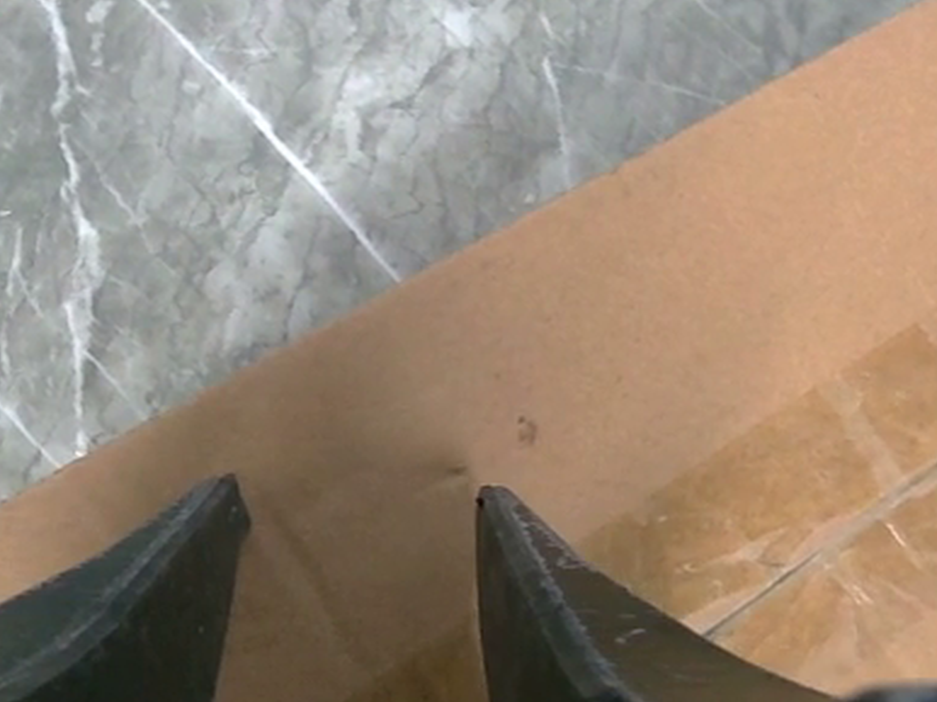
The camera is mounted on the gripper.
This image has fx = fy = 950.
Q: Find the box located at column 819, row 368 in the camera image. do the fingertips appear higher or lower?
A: In the camera image, the fingertips appear lower than the box located at column 819, row 368.
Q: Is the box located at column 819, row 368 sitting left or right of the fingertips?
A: To grasp the box located at column 819, row 368, the jaws have to slide right.
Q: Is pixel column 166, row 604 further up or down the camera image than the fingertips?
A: In the camera image, pixel column 166, row 604 appears further down.
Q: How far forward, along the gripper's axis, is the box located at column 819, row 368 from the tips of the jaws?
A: The approach-axis offset between the TCP and the box located at column 819, row 368 is 36 mm.
